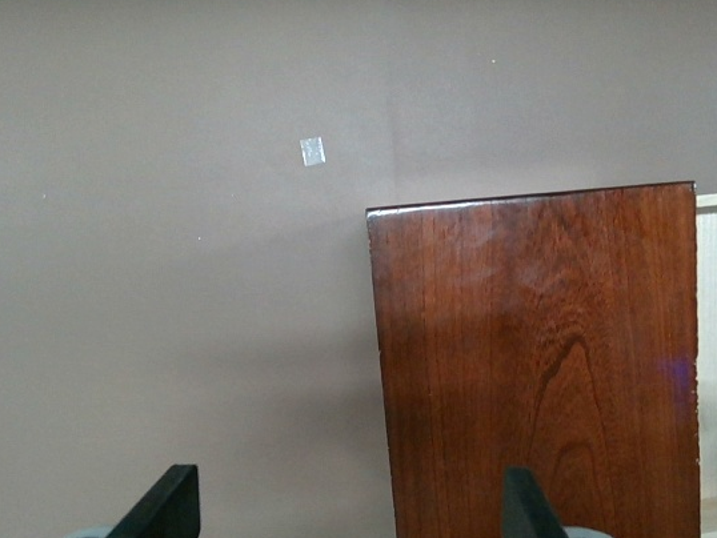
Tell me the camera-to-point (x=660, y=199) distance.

387mm

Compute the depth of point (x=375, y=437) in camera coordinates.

625mm

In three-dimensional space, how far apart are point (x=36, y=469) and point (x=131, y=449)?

119mm

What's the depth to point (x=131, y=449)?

636mm

